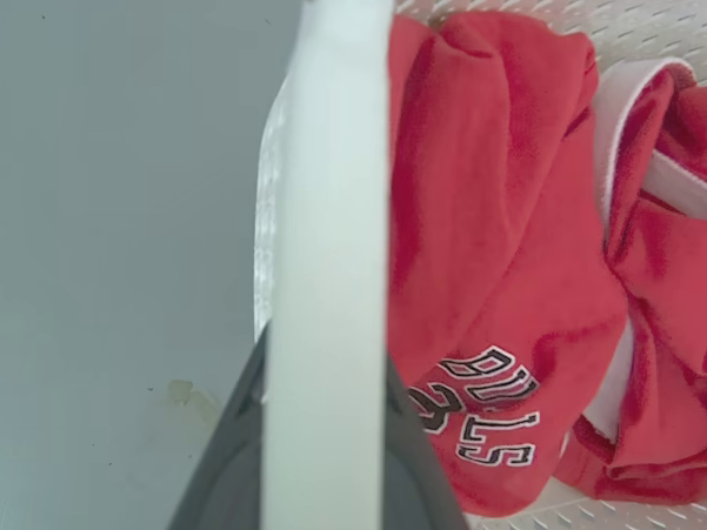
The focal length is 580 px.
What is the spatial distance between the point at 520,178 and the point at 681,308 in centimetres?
8.5

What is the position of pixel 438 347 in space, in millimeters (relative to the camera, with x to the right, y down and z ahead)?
(21, 21, 143)

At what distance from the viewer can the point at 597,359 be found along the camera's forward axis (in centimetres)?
17.2

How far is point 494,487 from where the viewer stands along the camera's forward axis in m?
0.17

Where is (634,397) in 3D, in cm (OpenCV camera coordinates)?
(9.3, 4.4, 19.3)

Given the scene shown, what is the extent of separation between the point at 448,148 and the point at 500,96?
0.02 m

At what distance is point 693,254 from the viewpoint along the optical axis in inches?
7.19

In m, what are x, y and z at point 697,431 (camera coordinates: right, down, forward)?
(0.124, 0.061, 0.210)

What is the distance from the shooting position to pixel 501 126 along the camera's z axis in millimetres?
137

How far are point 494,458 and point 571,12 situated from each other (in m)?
0.13

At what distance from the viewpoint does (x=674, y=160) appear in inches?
7.32

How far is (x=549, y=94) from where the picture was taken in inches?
5.79

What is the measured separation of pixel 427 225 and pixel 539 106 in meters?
0.04

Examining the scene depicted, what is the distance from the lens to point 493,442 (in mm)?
167

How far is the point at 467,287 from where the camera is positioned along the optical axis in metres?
0.14

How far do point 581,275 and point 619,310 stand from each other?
0.02m

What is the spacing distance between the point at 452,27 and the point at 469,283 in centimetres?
6.4

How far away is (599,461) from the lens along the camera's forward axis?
21.2cm
